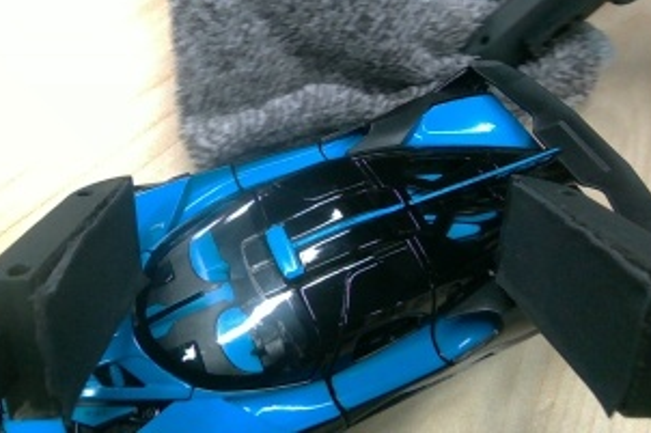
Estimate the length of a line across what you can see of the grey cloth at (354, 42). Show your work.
Physical size ≈ 8.5 cm
Opposite edges: (175, 42), (464, 42)
Apparent size = 464 − 175 = 289 px
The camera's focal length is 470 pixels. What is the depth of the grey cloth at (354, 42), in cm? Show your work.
Depth = focal length × physical size ÷ apparent size = 470 × 8.5 ÷ 289 = 13.8 cm
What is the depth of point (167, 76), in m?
0.168
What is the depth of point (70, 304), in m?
0.064
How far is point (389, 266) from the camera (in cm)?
9.5
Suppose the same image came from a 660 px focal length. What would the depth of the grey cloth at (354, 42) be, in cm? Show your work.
Depth = focal length × physical size ÷ apparent size = 660 × 8.5 ÷ 289 = 19.4 cm
